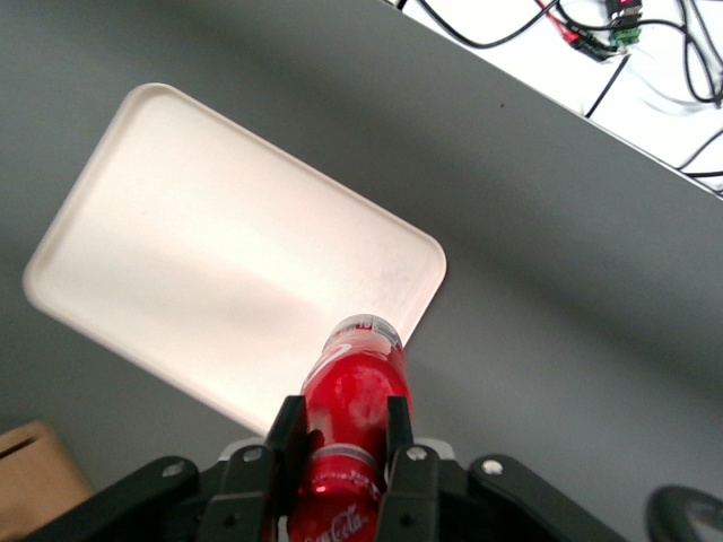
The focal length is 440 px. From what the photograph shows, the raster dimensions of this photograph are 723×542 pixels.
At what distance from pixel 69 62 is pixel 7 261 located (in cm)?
22.0

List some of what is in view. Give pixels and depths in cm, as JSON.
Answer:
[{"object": "tray", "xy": [203, 294], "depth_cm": 46.2}, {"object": "bottle", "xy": [353, 407], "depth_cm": 15.7}]

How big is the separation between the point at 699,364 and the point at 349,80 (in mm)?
501

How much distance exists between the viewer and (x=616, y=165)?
480mm

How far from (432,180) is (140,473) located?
41.7 centimetres

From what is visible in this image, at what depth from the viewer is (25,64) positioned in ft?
1.490

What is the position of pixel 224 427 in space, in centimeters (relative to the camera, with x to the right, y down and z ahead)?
(-15.2, 16.7, 46.4)

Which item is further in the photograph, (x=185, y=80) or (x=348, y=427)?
(x=185, y=80)

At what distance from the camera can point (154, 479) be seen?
0.331 feet

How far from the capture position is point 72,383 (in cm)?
45.8

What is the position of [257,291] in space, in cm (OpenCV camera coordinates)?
(-11.7, 2.2, 46.4)

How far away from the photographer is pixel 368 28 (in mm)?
468

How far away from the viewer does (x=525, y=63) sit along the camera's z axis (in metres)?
0.479

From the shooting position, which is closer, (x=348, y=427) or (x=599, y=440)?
(x=348, y=427)

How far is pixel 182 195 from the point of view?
461 mm

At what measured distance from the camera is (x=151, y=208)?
1.507ft

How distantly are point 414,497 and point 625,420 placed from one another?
498 millimetres

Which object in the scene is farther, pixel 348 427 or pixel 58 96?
pixel 58 96
